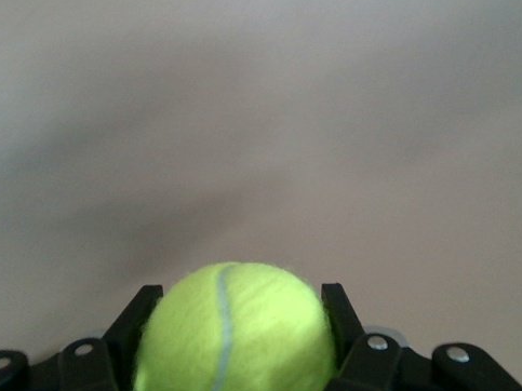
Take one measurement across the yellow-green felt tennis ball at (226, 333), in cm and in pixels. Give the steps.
True size ≈ 5.1 cm
Opposite edges: (143, 333), (331, 333)
Apparent size = 331 - 143 = 188 px
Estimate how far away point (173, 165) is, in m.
0.302
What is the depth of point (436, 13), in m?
0.293
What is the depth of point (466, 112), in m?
0.318
